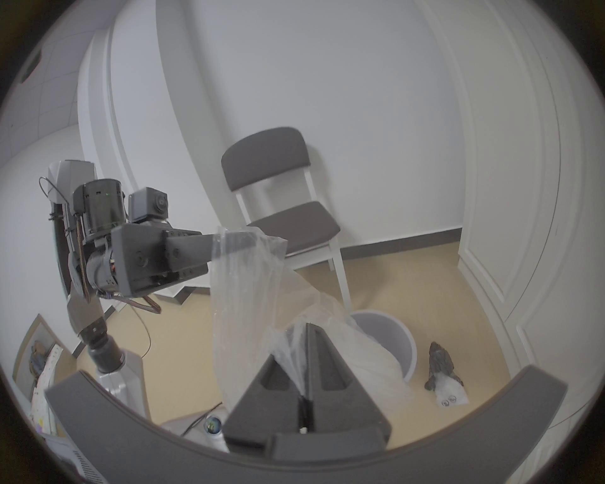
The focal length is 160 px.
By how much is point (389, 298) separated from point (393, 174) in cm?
57.8

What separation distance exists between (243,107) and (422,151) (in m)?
0.91

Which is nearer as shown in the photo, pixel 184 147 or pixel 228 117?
pixel 184 147

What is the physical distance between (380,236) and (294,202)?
525mm

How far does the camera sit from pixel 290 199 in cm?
88.4

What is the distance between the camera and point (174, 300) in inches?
43.42

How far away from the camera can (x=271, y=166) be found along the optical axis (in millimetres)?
656

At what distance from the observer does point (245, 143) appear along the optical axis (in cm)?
61.9

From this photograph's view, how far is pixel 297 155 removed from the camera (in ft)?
2.11

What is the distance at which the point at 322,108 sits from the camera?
606mm

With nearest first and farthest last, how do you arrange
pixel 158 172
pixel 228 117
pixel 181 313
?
pixel 158 172 → pixel 228 117 → pixel 181 313

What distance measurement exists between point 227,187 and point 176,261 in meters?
0.80

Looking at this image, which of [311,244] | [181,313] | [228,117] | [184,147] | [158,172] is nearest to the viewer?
[311,244]

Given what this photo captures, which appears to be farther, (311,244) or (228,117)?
(228,117)

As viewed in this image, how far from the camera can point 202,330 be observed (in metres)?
0.82

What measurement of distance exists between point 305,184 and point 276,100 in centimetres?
44.8

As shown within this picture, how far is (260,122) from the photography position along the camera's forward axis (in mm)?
691

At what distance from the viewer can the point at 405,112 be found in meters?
0.52

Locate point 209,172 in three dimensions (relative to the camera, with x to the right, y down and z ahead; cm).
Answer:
(-44.1, -33.2, 67.3)

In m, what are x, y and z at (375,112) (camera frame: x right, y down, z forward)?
(0.323, -0.572, 0.560)

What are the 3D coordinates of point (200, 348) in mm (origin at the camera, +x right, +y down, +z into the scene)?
(-556, 574, 700)

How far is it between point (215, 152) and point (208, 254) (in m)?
0.85

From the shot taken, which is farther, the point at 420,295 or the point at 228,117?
the point at 228,117
